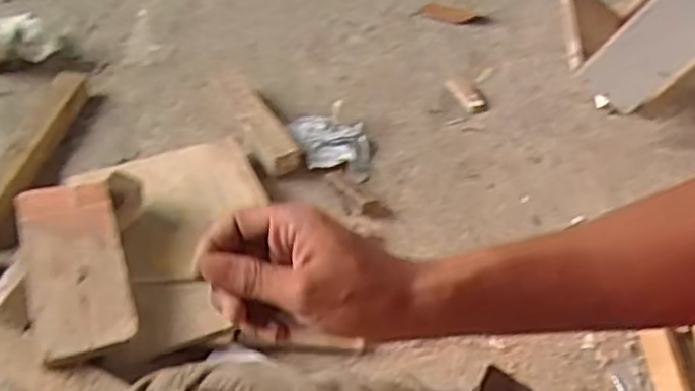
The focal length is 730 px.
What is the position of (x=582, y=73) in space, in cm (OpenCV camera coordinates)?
(34.8, -18.1, 108.2)

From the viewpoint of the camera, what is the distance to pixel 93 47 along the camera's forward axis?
1255 millimetres

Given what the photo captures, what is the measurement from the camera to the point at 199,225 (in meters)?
0.930

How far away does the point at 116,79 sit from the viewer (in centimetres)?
119.1

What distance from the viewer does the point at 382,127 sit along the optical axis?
3.806ft

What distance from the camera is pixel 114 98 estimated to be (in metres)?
1.181

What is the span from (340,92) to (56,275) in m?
0.582

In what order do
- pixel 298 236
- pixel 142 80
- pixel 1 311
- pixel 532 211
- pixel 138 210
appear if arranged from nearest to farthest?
pixel 298 236, pixel 1 311, pixel 138 210, pixel 532 211, pixel 142 80

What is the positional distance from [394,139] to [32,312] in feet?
1.903

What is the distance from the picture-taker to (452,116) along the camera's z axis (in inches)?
46.78

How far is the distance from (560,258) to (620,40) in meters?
0.685

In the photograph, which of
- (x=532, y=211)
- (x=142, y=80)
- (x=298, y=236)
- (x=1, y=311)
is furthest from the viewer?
(x=142, y=80)

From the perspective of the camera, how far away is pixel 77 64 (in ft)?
3.901

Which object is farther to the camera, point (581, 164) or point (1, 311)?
point (581, 164)

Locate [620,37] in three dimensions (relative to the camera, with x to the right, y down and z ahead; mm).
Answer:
(379, -219, 1011)

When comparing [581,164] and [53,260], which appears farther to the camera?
[581,164]

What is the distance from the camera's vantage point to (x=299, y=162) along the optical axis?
3.482ft

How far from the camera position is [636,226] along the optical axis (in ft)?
1.416

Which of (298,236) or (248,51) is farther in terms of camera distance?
(248,51)

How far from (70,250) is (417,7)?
2.943 feet

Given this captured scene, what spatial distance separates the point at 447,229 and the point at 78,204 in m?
0.479

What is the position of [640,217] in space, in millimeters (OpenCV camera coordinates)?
(175, 13, 435)

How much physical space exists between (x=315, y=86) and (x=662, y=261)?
34.04 inches
